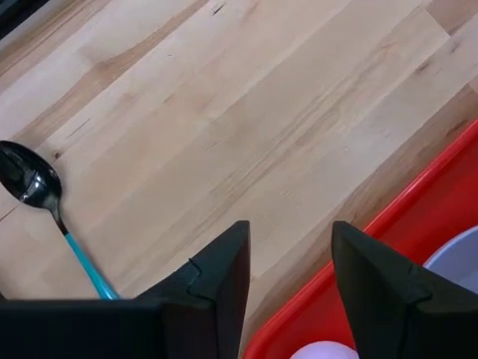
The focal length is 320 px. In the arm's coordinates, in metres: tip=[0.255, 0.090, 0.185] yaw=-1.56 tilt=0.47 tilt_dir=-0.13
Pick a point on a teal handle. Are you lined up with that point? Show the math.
Teal handle: pixel (87, 265)
Where the gripper would land: (263, 227)
Error right in the picture ~ -0.156 m
Error up in the picture ~ -0.032 m
Picture right, in the arm's axes = (cos(yaw), sin(yaw)) = (cos(-1.56), sin(-1.56)) = (0.011, -1.000)
Picture up, in the arm's axes = (-sin(yaw), cos(yaw)) = (1.000, 0.011)
Move = error right * picture right + error up * picture up = -0.156 * (0.011, -1.000) + (-0.032) * (1.000, 0.011) = (-0.034, 0.156) m
Goal = tip + move = (0.255, 0.090) + (-0.034, 0.156) = (0.221, 0.246) m
Distance to move = sqrt((-0.034)**2 + 0.156**2) = 0.160 m
Lined up (within 0.02 m)? 0.160 >= 0.02, so no
